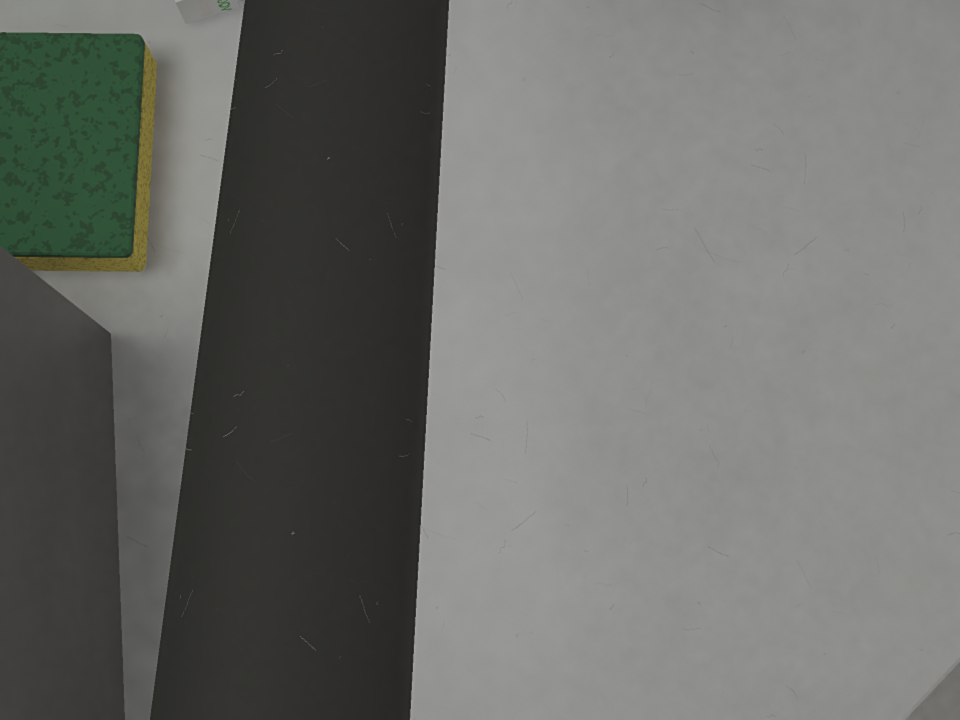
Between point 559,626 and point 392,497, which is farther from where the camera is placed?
point 559,626

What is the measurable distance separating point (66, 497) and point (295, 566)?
1.174ft

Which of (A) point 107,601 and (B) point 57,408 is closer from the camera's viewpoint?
(B) point 57,408

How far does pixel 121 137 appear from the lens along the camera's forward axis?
63.6 cm

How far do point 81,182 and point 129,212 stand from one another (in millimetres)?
27

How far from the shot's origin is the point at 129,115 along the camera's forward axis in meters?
0.64

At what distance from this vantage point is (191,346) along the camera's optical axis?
0.65m

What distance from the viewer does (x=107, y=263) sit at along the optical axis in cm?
64.0

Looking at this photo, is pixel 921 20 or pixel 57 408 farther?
pixel 921 20

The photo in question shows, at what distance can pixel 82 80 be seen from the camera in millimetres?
641

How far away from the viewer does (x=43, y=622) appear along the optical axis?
1.683ft

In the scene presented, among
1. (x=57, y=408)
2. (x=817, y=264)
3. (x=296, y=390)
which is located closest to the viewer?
(x=296, y=390)

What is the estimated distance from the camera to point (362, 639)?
0.23 metres

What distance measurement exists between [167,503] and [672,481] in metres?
0.23

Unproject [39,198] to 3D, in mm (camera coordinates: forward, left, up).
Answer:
(630, 201, 74)

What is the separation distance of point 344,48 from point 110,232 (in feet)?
1.26

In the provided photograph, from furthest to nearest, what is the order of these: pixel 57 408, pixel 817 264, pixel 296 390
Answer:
pixel 817 264
pixel 57 408
pixel 296 390

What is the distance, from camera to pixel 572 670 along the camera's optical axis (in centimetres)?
62.5

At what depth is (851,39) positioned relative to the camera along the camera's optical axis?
2.235 feet

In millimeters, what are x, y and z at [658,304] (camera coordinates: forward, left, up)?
(656, -85, 26)

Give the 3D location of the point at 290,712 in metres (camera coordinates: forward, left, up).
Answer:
(0.216, 0.030, -0.055)

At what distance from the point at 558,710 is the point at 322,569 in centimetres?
41.8

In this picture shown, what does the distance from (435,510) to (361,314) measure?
39.7cm
